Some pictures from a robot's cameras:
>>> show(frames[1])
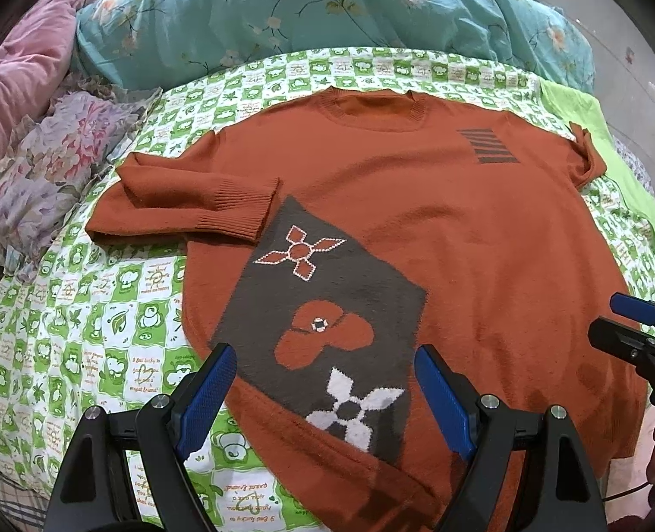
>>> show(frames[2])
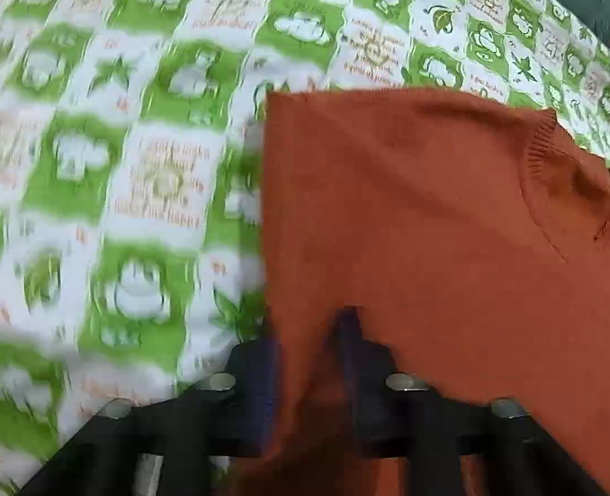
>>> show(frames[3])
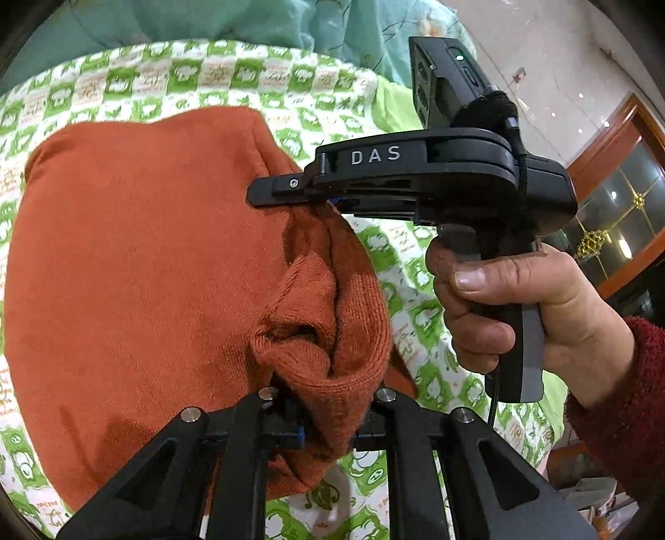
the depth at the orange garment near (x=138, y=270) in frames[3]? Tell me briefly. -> Roughly 4.4 inches from the viewpoint.
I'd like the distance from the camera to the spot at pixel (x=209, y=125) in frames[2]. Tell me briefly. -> I'd say 5.5 inches.
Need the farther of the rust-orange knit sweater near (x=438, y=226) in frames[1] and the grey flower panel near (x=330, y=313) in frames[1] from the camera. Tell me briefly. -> The rust-orange knit sweater lies farther out.
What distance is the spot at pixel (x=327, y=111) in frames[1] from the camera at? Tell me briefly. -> 14.5 inches.
